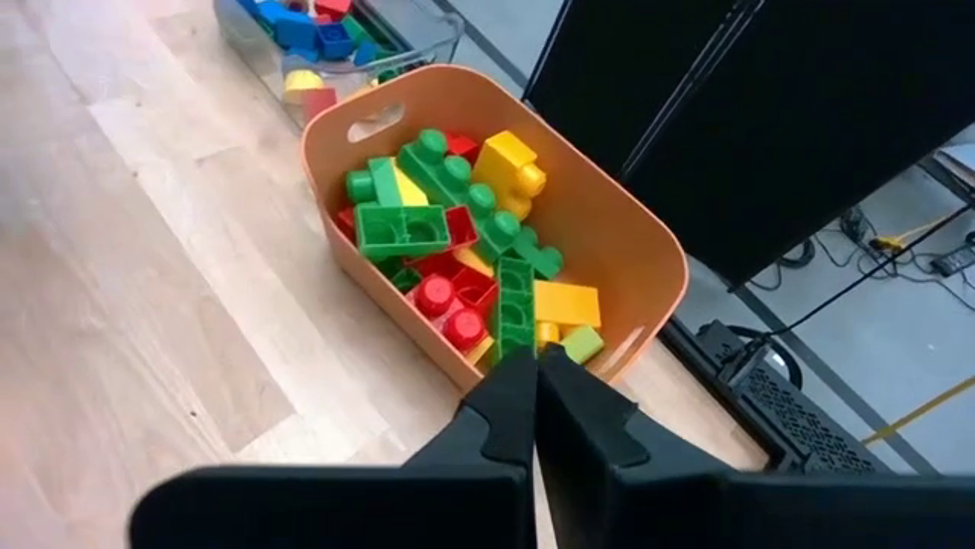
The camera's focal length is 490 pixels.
Please check if the big yellow block located at (506, 168)'s width goes beyond 10 centimeters. True or false?
=> False.
Depth to the big yellow block located at (506, 168), please. Give it in centimetres.
=> 41.5 centimeters.
